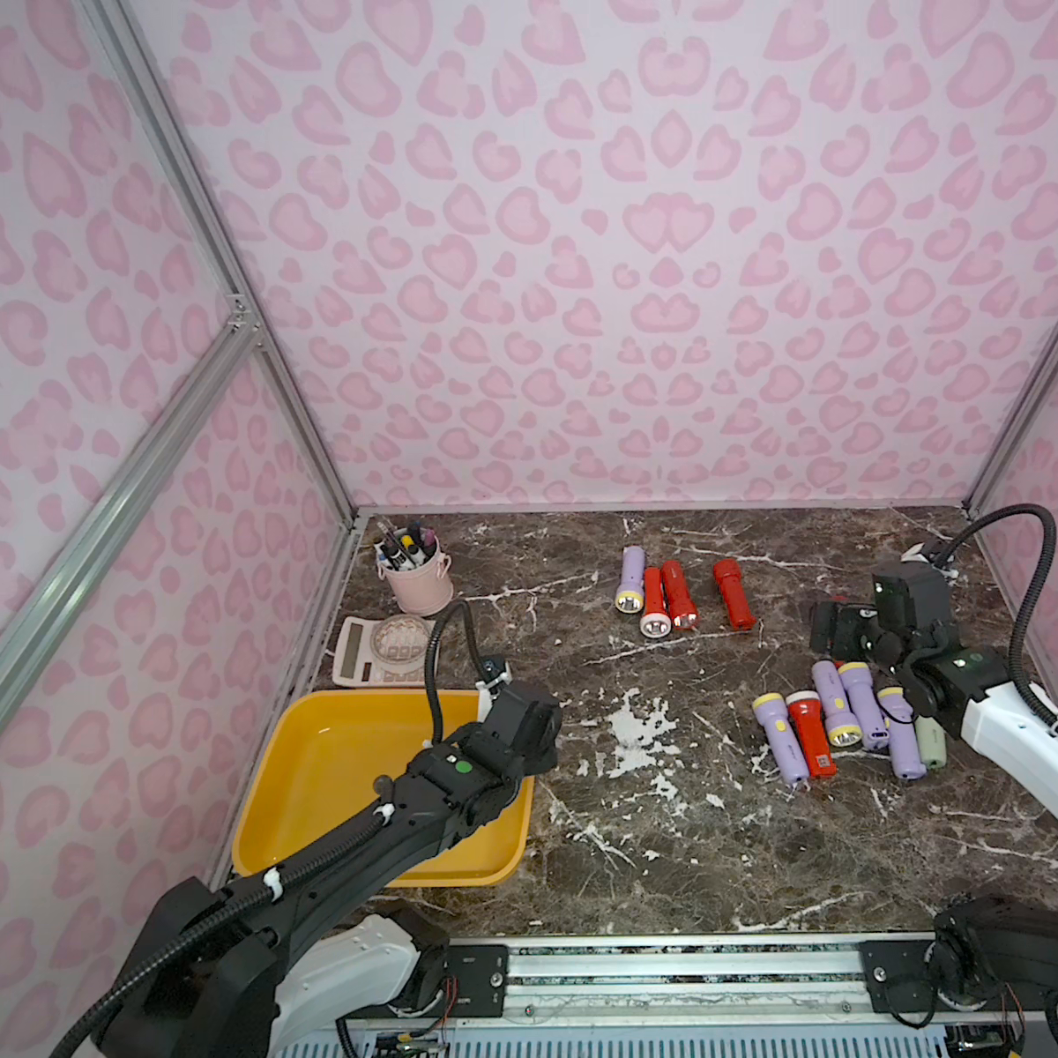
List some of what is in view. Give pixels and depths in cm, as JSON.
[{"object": "red flashlight", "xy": [726, 571], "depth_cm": 109.9}, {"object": "pink pen cup", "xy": [423, 590], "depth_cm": 105.6}, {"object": "purple flashlight", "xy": [771, 710], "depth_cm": 93.2}, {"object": "red flashlight front", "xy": [809, 722], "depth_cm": 92.9}]
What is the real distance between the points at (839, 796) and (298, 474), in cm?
99.7
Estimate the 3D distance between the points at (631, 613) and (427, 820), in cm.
56.6
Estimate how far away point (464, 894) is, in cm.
81.3
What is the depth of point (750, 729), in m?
0.947
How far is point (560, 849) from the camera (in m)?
0.849
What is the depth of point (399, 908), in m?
0.682
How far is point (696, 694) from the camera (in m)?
0.986
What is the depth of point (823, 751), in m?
0.906
